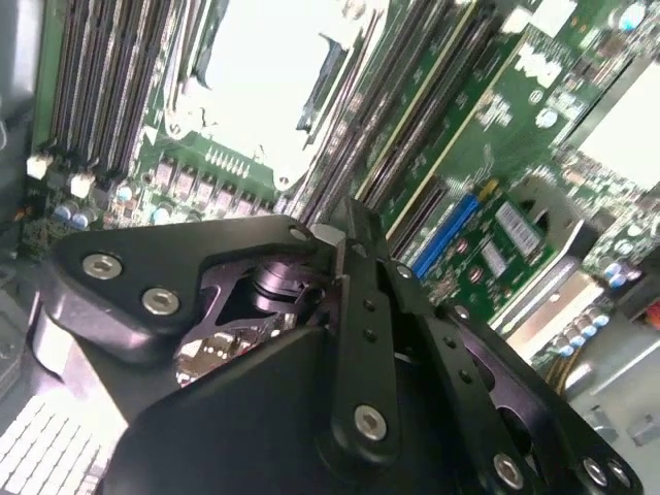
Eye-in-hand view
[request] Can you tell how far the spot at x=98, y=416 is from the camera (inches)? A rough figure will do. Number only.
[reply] 3
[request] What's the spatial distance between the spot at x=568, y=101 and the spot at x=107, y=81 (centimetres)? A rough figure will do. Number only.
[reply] 20
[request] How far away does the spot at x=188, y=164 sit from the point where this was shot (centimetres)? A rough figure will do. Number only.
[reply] 20
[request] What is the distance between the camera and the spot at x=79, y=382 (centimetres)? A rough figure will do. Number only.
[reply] 7
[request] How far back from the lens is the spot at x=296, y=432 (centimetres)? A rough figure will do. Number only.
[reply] 6
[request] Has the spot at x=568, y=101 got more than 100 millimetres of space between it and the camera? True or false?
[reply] true
